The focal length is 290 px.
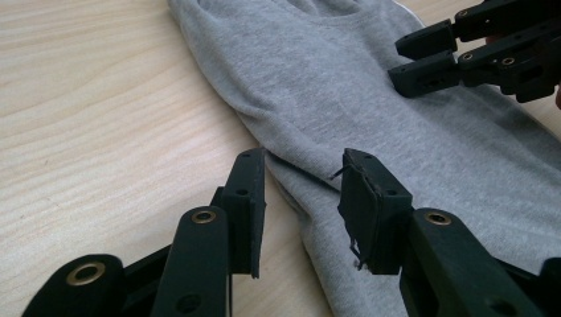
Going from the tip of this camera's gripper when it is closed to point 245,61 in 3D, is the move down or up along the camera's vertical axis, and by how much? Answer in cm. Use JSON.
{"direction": "up", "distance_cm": 6.8}

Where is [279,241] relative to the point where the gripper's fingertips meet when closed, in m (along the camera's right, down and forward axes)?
(-0.010, 0.034, 0.032)

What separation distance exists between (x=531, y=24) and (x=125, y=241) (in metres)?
0.26

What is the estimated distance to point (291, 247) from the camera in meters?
0.14

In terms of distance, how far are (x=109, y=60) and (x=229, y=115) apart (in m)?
0.09

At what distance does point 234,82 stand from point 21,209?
0.400 ft

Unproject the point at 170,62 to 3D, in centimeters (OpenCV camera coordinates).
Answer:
(-7.3, -6.4, 18.9)

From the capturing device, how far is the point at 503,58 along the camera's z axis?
0.507 feet

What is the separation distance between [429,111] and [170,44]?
189 millimetres

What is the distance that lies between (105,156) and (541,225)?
0.839 feet

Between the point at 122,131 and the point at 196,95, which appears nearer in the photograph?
the point at 122,131

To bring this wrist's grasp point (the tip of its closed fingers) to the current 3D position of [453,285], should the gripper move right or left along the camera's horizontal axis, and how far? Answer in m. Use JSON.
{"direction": "right", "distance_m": 0.021}

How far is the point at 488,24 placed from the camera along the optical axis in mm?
191

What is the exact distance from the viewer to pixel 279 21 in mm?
203

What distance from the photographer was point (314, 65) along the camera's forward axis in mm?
189

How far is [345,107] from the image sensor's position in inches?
7.11

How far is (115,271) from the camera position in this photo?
0.06 m

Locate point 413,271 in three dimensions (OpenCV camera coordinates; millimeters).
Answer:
(33, 28, 72)

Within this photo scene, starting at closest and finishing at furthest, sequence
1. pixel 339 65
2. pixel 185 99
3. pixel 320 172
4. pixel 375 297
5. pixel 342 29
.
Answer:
pixel 375 297 < pixel 320 172 < pixel 185 99 < pixel 339 65 < pixel 342 29

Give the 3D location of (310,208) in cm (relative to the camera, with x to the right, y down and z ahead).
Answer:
(1.4, 2.4, 13.7)

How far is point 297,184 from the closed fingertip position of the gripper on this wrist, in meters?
0.04

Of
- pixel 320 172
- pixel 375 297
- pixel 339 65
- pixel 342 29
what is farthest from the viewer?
pixel 342 29

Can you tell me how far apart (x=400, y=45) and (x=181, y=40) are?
160 mm

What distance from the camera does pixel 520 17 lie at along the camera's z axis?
0.18m

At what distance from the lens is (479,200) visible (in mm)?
178

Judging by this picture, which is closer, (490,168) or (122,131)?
(122,131)
